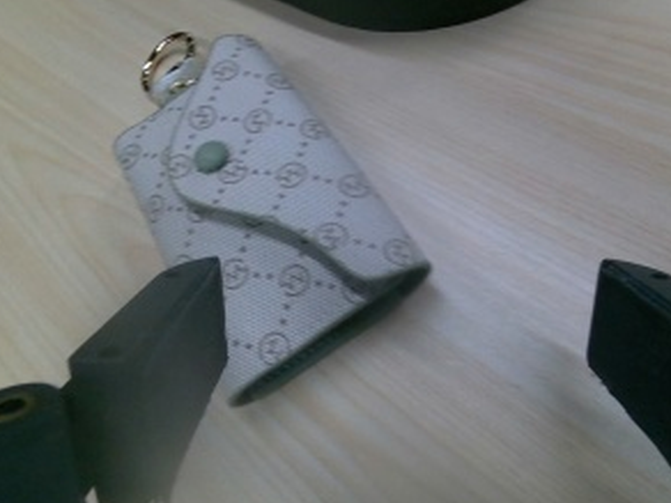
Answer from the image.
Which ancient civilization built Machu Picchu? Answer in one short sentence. Machu Picchu was built by the Inca.
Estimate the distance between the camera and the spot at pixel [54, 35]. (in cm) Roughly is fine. 24
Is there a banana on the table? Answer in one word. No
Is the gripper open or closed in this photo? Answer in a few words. It is open.
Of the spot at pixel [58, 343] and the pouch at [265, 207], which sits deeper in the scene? spot at pixel [58, 343]
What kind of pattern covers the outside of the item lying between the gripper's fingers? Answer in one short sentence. It has a repeating pattern of circled symbols linked by dotted lines.
